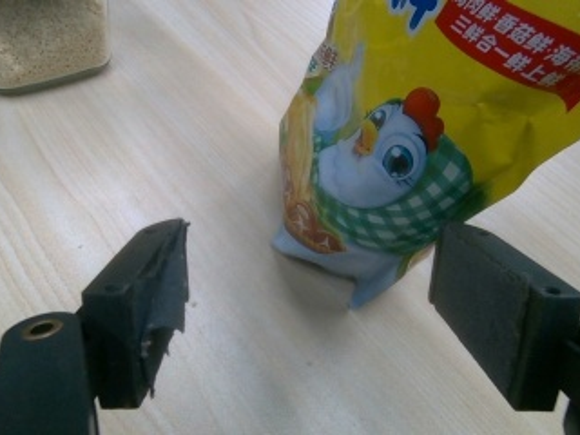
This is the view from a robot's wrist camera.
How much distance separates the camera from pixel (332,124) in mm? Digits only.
147

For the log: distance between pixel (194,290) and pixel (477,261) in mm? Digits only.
114

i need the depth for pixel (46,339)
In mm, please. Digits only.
60

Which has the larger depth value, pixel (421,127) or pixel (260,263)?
pixel (260,263)

